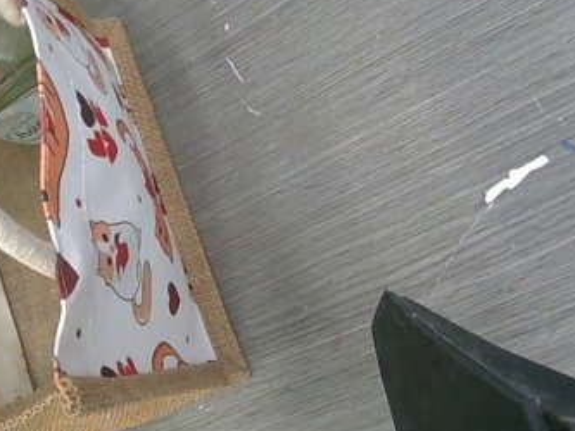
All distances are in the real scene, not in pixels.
The spot at (x=377, y=381) to the spot at (x=185, y=216), how far?
approximately 12.6 centimeters
I want to know how far the spot at (x=363, y=390) is from the camera.
approximately 32.7 centimeters
is the spot at (x=335, y=392) further away than 20 centimeters from cam
Reply YES or NO.
YES
Q: distance between the spot at (x=335, y=392) and the spot at (x=444, y=109)?
approximately 14.4 centimeters
